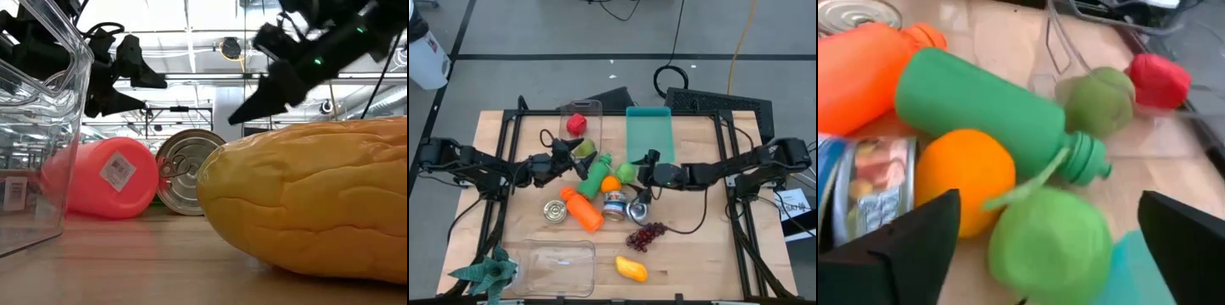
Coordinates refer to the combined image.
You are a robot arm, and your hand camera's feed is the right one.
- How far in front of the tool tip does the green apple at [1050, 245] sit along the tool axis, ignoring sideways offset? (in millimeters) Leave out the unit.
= 32
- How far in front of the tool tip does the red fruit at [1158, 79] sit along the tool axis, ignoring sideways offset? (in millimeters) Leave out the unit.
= 252
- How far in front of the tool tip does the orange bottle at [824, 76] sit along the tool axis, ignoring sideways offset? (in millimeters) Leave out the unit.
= 94
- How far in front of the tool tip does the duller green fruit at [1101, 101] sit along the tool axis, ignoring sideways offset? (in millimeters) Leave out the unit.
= 159
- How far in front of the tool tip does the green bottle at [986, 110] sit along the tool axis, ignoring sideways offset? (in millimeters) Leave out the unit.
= 93
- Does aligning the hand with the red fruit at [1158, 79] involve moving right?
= yes
